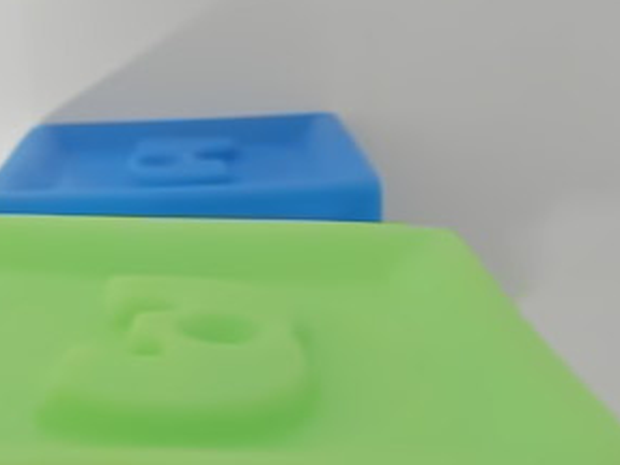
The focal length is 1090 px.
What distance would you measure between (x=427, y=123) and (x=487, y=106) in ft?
0.035

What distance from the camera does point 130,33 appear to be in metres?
0.185

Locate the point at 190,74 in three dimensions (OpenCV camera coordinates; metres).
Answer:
(-0.021, -0.027, 0.188)

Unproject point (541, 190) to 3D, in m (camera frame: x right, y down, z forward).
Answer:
(0.040, -0.007, 0.198)

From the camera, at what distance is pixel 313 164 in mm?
158

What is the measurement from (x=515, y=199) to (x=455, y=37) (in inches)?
1.21

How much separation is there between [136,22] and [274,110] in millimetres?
28

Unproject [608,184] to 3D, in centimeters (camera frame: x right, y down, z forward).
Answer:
(5.2, -0.8, 19.9)

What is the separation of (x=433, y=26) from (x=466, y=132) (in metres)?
0.019

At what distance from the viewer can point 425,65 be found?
19.1 cm

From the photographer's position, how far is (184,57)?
0.614 feet

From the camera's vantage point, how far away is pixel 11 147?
0.618ft

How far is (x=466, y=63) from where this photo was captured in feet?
0.628

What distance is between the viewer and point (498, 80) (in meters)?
0.193

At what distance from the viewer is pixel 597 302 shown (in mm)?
205

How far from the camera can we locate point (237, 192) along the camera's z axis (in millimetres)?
144

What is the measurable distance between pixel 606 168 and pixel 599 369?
0.038 m

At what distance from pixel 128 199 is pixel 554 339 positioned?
0.317 feet
